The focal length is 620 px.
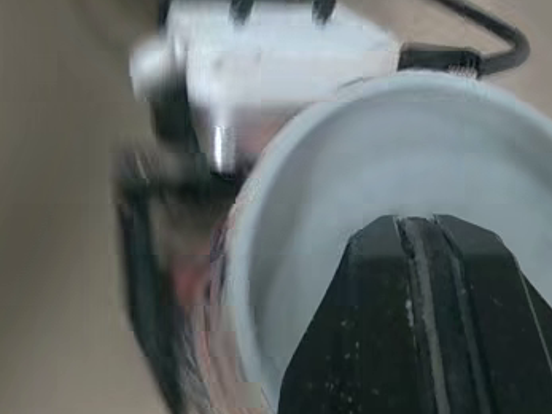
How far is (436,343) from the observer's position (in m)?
0.064

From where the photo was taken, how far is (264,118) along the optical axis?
0.143 m

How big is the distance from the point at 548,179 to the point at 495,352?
49 mm

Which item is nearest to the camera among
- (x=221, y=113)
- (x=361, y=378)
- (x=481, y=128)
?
(x=361, y=378)

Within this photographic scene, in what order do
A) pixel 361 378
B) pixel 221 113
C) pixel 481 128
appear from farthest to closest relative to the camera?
1. pixel 221 113
2. pixel 481 128
3. pixel 361 378

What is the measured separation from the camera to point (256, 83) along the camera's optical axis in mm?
141

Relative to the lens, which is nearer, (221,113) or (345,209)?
(345,209)

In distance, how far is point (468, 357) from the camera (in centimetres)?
6.3

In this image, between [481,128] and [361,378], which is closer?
[361,378]

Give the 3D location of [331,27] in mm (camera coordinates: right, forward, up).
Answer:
(14, 151, 44)

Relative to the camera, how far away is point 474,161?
0.333 feet

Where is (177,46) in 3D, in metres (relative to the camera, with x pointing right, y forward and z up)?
(-0.023, 0.150, 0.038)

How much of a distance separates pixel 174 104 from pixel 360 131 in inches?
2.63

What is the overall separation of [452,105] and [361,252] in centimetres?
3.4

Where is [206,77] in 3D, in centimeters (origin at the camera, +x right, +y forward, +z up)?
(-1.5, 14.1, 2.9)

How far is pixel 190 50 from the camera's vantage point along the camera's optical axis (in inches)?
5.72

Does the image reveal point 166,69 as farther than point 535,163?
Yes

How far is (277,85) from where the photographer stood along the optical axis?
14.2 centimetres

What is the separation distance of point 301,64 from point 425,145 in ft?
0.167

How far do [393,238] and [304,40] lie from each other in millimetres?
77

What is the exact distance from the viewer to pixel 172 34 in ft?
0.505

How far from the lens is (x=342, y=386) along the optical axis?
62 millimetres
